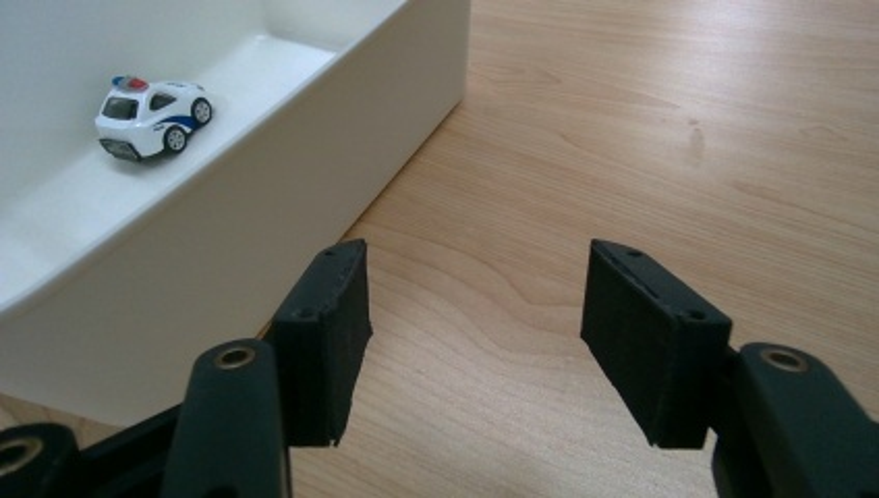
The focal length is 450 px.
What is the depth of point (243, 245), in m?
0.15
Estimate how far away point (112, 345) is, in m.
0.13
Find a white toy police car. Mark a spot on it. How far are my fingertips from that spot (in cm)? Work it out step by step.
Where the fingertips would meet: pixel (474, 274), depth ≈ 11.2 cm
White toy police car: pixel (154, 113), depth ≈ 25.2 cm
Ahead = object depth − fingertip depth = 25.2 − 11.2 = 14.0 cm
Right of the fingertips ≈ -16.9 cm
Down from the fingertips ≈ -8.3 cm
Straight-line distance = √(ahead² + right² + down²) = √(14.0² + (-16.9)² + (-8.3)²) = 23.5 cm
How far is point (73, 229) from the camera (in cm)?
23.9
